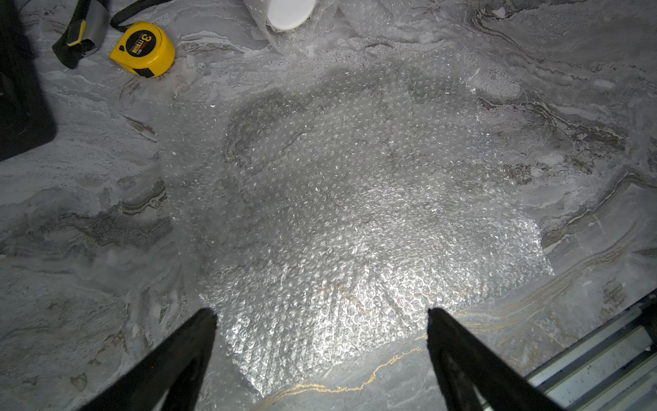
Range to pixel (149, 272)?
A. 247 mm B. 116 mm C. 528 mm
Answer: A
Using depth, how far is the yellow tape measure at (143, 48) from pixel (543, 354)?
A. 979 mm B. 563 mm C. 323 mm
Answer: B
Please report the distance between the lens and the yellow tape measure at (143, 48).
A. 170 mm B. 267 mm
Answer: B
